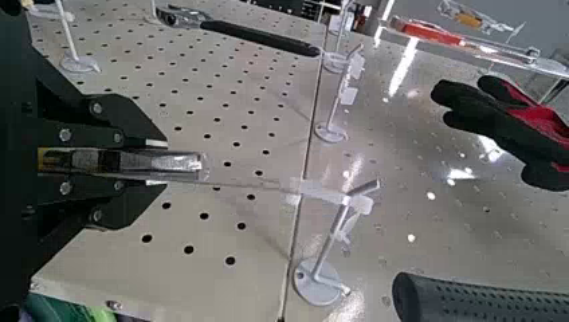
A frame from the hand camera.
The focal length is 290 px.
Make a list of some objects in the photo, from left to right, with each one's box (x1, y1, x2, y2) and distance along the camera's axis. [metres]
- white metal stand: [55, 0, 101, 72], 0.310 m
- white metal stand: [144, 0, 162, 25], 0.438 m
- black rubber handle: [200, 20, 321, 58], 0.256 m
- white metal stand: [294, 180, 380, 306], 0.192 m
- white metal stand: [314, 44, 364, 144], 0.320 m
- red tool: [391, 17, 463, 46], 0.376 m
- black rubber handle: [392, 272, 569, 322], 0.119 m

